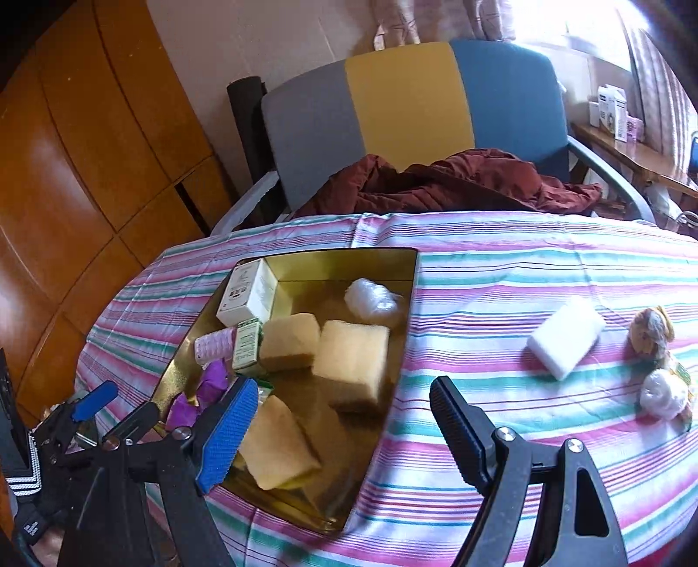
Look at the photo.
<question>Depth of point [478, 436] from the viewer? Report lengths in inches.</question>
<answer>Its depth is about 3 in.</answer>
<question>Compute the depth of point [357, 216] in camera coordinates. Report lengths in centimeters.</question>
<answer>47 cm from the camera.</answer>
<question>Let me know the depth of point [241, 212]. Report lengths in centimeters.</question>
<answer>The camera is 81 cm from point [241, 212].</answer>
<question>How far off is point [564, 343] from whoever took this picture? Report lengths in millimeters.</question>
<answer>Somewhere near 192 mm.</answer>
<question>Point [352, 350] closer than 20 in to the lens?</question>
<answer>yes</answer>
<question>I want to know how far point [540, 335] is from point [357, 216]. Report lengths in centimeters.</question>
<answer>Around 37 cm.</answer>
